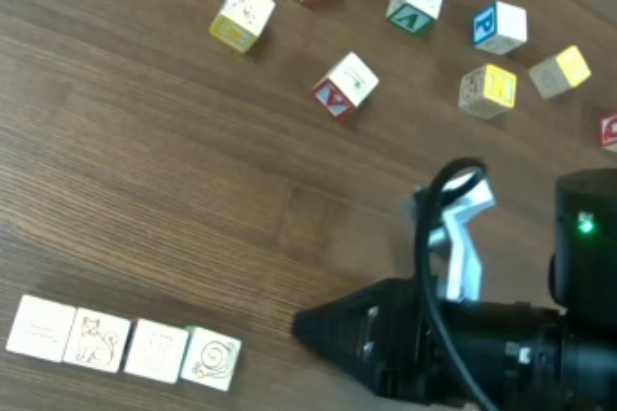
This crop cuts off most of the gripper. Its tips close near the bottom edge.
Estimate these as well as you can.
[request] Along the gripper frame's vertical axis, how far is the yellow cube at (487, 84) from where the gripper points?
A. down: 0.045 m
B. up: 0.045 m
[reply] A. down: 0.045 m
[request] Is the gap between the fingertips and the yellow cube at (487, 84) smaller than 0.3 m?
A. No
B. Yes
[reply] A. No
